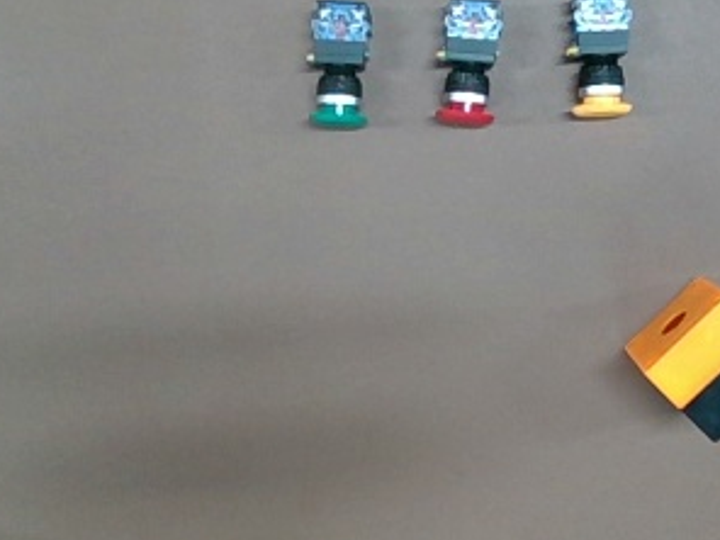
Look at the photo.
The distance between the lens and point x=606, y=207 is 63.0 centimetres.
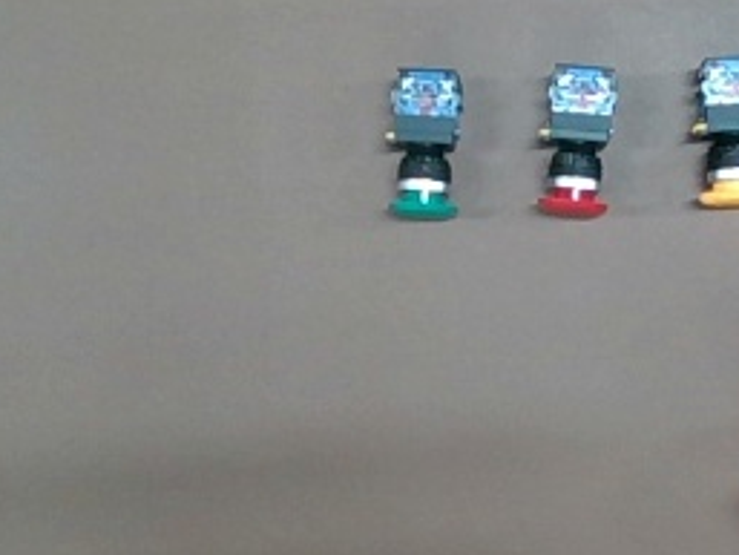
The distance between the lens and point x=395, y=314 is 65.2 centimetres.
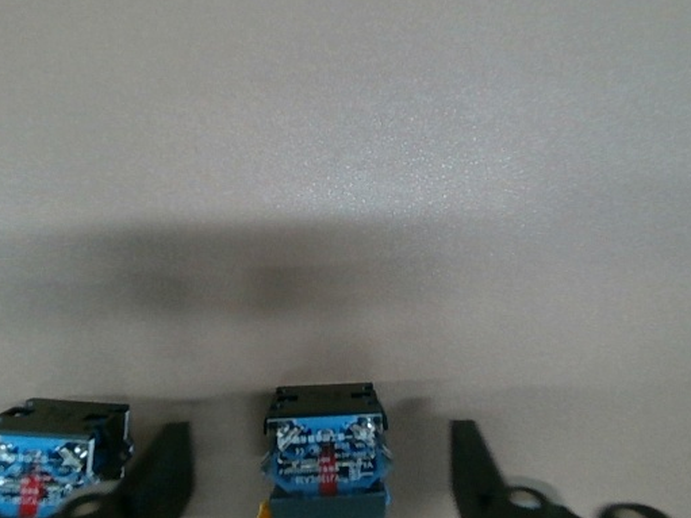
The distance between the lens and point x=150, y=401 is 17.7 centimetres.
